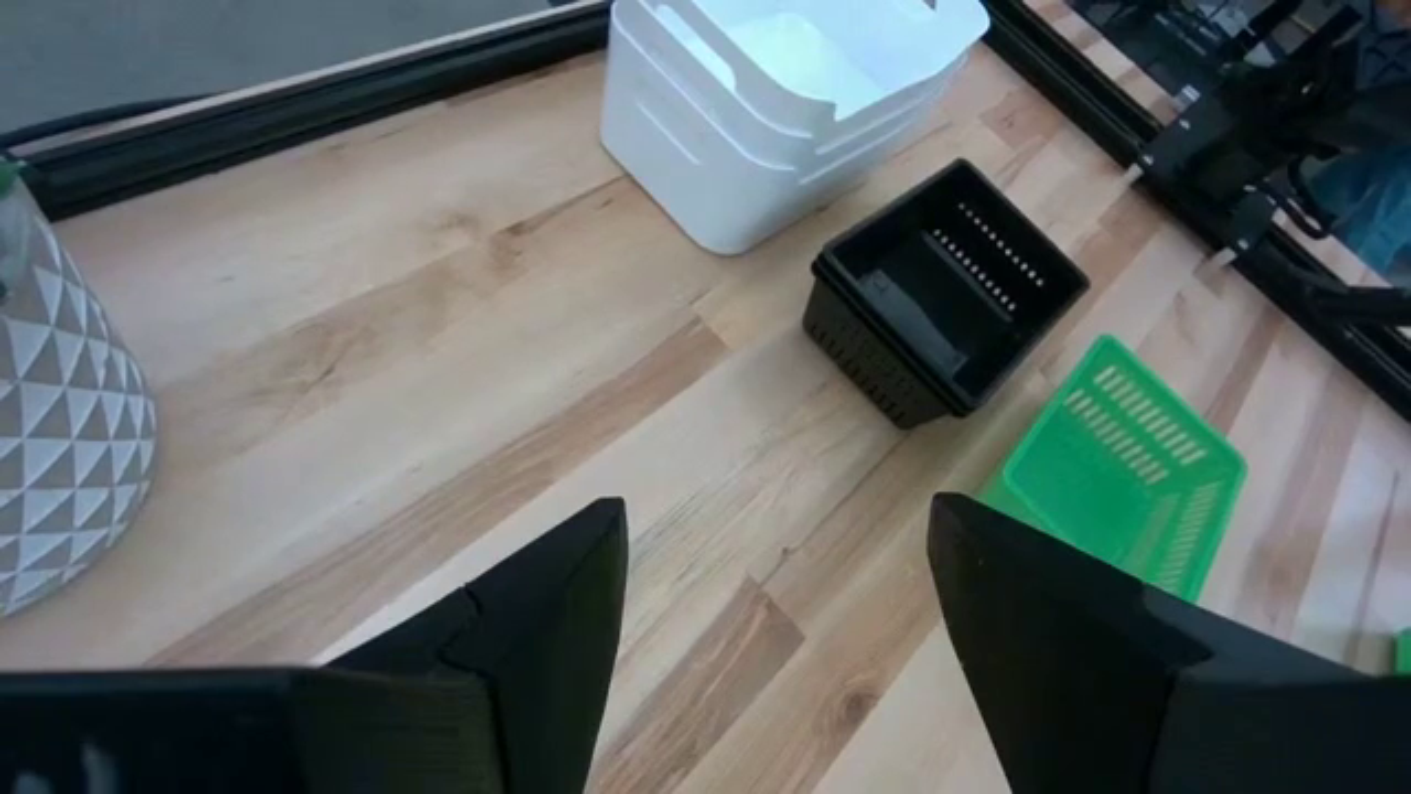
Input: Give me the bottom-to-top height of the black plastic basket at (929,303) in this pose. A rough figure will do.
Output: about 6 cm
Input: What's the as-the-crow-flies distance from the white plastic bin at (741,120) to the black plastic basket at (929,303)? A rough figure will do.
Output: about 19 cm
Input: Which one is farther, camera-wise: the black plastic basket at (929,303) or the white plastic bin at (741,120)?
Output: the black plastic basket
